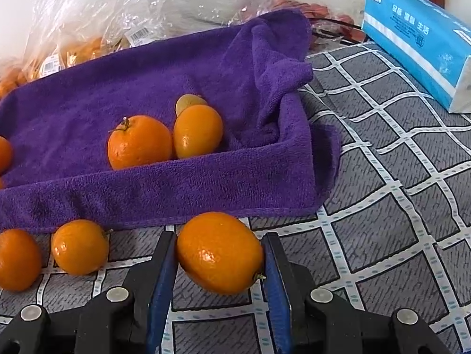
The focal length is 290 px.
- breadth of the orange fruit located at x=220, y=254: 3.4 cm
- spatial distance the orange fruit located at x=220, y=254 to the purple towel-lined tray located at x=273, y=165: 5.7 cm
